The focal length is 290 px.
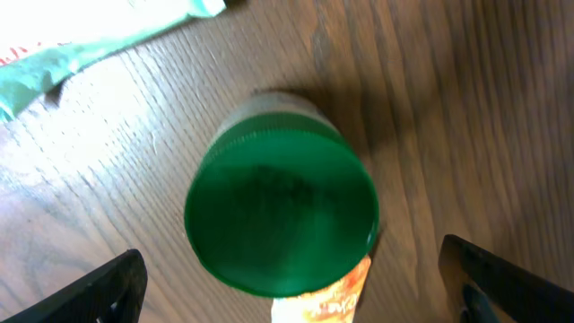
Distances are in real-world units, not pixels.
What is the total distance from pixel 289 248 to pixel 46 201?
0.17 m

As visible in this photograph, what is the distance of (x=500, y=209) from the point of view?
20.2 cm

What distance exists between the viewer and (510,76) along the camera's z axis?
0.553 ft

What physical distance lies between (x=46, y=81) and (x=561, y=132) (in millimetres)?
302

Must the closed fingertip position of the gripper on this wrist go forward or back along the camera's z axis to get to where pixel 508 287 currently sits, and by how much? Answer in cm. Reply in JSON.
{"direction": "back", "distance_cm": 2.9}

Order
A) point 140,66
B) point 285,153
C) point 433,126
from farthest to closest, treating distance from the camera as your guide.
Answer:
1. point 433,126
2. point 140,66
3. point 285,153

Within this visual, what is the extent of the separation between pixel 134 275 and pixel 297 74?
12.4cm

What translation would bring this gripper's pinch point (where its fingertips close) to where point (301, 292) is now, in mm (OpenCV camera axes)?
(7, 13, 11)

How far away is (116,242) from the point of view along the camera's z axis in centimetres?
19.6

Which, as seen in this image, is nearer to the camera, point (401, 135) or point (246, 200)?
point (246, 200)

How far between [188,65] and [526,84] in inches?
7.73

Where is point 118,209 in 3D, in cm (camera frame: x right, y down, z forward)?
(-10.7, 3.2, 18.7)

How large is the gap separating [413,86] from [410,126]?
0.02m

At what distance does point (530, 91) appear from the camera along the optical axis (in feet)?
0.57

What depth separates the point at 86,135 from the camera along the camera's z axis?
0.554ft

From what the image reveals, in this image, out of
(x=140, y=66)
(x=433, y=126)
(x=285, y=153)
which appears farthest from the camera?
(x=433, y=126)

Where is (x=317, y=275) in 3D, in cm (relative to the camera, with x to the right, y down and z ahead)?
(1.2, 4.1, 10.3)

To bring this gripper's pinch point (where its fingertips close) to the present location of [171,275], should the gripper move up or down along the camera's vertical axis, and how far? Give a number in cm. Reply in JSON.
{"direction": "down", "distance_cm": 4.8}

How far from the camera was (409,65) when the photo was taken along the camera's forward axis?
0.537 feet

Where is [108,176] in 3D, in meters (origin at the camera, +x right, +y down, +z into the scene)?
(-0.109, 0.010, 0.179)

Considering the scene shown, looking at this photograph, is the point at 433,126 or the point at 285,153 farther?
the point at 433,126

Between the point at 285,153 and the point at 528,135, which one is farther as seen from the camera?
the point at 528,135

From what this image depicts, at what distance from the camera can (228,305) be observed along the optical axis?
0.725 feet

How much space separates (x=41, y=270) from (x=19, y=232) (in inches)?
1.25

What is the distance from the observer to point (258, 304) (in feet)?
0.73

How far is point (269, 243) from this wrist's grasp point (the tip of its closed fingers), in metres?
0.009

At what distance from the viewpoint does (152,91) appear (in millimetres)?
162
